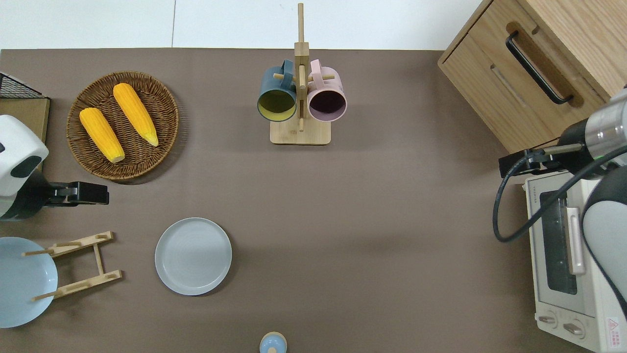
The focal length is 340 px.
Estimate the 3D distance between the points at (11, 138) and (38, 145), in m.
0.027
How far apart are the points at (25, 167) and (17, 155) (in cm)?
1.7
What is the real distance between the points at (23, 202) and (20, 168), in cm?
6.2
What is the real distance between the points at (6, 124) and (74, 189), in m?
0.113
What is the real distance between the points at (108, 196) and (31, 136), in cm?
18.5
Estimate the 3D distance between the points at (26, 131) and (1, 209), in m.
0.091
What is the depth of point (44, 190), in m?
0.442
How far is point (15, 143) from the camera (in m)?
0.377
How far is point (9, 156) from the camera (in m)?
0.371
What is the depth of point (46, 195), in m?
0.446
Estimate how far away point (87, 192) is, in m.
0.485
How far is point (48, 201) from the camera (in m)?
0.467
